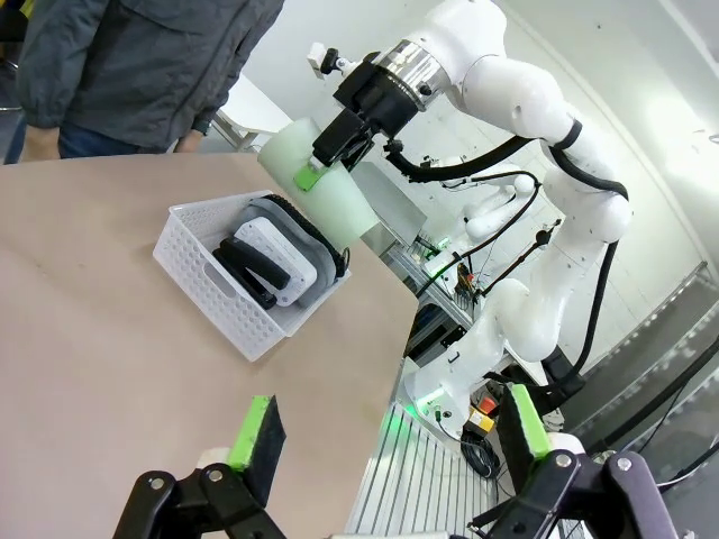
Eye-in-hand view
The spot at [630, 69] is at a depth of 2.3 m.
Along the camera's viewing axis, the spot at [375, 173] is 2.8 m out.
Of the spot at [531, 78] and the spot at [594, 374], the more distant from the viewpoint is the spot at [594, 374].
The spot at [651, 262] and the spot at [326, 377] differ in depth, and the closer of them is the spot at [326, 377].
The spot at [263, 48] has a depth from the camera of 2.6 m.
